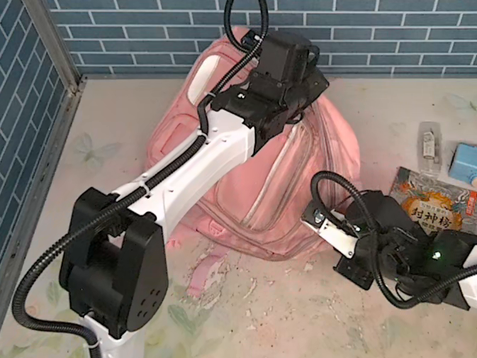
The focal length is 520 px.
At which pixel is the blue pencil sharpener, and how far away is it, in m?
(469, 161), 1.025 m
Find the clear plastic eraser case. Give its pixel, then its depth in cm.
(431, 133), 111.6 cm
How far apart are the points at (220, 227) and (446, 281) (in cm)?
47.5
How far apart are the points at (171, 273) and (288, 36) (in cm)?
49.1
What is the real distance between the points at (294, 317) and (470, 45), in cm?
72.5
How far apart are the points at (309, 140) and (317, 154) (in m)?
0.035
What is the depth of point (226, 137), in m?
0.600
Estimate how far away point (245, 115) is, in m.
0.631
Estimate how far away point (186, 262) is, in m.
0.937
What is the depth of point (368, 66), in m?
1.255
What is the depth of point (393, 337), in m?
0.859
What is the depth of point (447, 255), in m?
0.604
